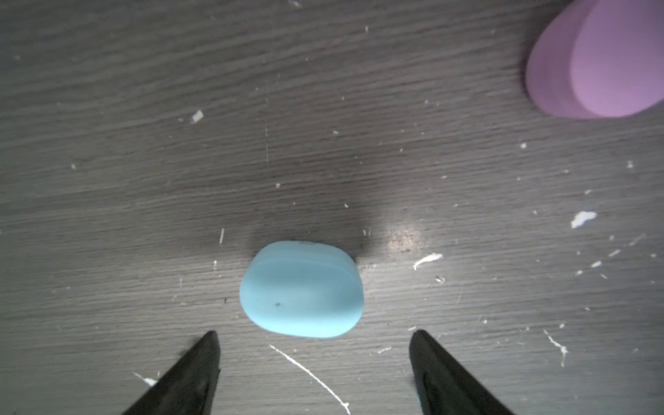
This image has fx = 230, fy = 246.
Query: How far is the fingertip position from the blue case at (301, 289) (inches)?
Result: roughly 0.8 inches
